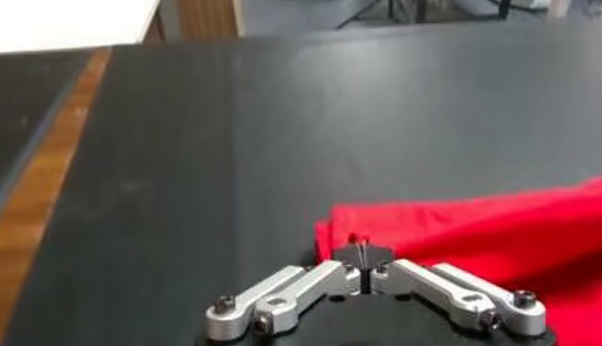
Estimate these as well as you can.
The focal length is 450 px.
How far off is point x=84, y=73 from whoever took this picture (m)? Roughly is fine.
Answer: 0.51
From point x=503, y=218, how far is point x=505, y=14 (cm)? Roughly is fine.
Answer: 245
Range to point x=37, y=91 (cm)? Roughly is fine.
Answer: 49
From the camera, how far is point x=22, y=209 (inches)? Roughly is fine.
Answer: 14
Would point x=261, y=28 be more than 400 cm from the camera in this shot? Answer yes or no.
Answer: No.
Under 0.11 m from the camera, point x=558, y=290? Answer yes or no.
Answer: No.
